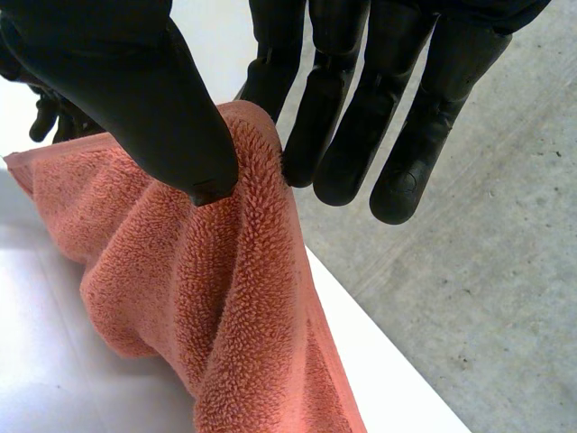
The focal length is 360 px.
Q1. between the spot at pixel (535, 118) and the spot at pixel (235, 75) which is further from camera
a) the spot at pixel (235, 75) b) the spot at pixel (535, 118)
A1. a

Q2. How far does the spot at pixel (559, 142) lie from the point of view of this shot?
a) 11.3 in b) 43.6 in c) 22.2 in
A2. c

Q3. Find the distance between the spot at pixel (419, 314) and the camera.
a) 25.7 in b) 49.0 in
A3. a

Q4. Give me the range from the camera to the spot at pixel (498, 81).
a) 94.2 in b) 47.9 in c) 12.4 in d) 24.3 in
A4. d

